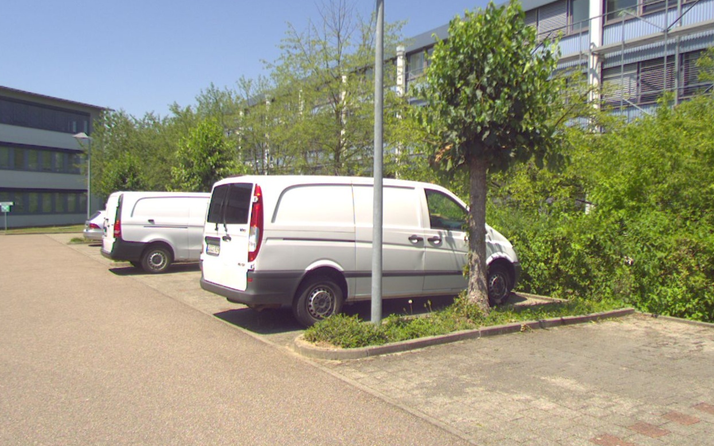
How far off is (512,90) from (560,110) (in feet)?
1.97

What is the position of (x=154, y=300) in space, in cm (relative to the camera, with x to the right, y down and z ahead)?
(-332, 124, 938)

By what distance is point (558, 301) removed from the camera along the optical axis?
828 cm

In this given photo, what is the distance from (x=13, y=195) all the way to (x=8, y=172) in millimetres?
1687

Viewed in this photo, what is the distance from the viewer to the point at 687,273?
7.78 meters

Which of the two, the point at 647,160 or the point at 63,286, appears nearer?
the point at 647,160

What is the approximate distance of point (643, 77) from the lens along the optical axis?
800 inches

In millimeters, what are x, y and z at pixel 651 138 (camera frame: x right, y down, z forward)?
(5137, -1436, 10041)

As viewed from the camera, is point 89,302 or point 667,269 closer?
point 667,269

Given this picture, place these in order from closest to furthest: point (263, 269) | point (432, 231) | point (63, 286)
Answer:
point (263, 269)
point (432, 231)
point (63, 286)

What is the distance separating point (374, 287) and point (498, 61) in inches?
122

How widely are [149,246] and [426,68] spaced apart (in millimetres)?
8784

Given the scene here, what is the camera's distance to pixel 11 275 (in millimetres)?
13273

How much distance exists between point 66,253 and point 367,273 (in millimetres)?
17259

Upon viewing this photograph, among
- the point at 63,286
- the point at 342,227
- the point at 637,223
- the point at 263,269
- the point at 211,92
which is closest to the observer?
the point at 263,269

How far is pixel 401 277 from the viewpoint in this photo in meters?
7.74

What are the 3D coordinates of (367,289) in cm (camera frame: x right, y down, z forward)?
(14, 83, 744)

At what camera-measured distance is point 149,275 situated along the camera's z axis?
520 inches

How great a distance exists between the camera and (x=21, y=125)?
41.9 m

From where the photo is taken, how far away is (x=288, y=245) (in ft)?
22.1

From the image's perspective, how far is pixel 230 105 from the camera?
32.5 m

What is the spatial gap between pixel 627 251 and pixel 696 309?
1.35 m

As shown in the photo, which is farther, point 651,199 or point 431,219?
point 651,199
